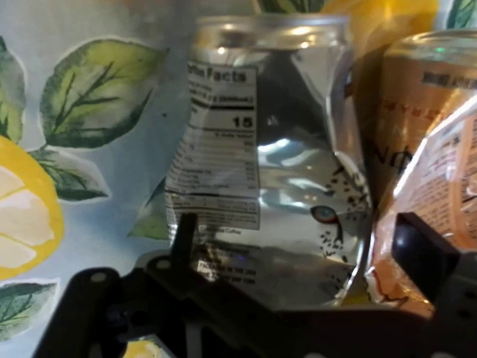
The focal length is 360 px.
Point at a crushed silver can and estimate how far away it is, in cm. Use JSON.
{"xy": [266, 174], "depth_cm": 14.1}
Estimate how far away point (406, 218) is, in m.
0.148
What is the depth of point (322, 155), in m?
0.137
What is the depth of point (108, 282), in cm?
10.5
